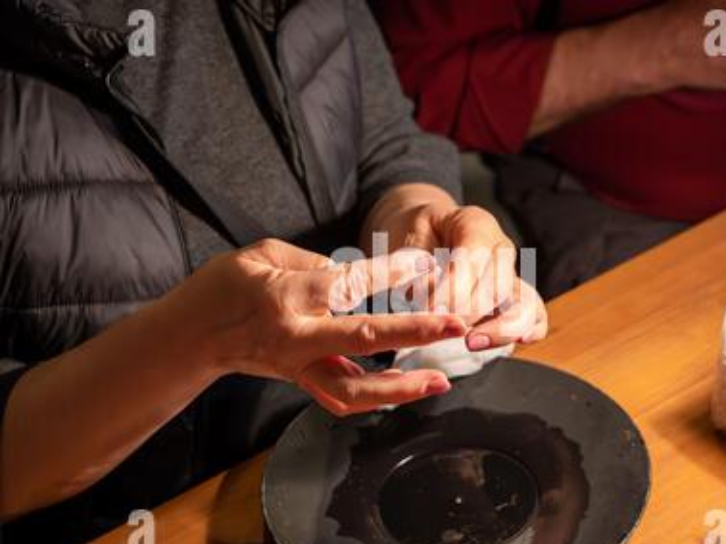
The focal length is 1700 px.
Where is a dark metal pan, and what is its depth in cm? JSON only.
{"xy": [463, 479], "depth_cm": 99.7}
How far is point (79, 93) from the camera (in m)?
1.109
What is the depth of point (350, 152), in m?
1.261
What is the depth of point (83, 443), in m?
1.018
